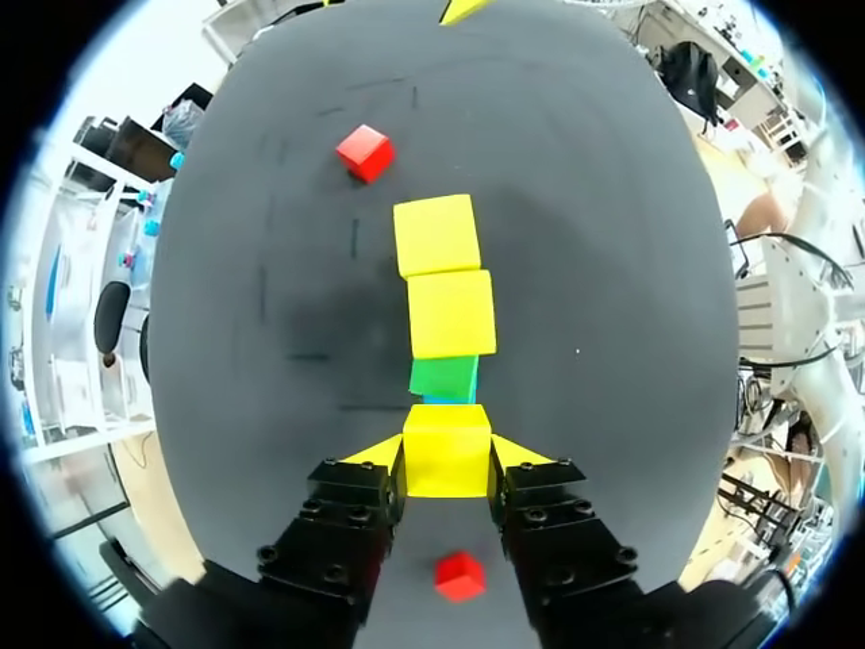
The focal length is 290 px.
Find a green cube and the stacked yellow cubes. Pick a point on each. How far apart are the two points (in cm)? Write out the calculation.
Green cube: at (445, 379), depth ≈ 13.1 cm
Stacked yellow cubes: at (453, 313), depth ≈ 10.2 cm
Offset in the image plane ≈ 2.9 cm
Depth offset = 13.1 - 10.2 = 2.9 cm
Distance = sqrt(offset in the image plane^2 + depth offset^2) = sqrt(2.9^2 + 2.9^2) = 4.1 cm
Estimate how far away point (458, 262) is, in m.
0.103
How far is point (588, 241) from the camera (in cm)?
19.0
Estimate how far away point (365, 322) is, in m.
0.193
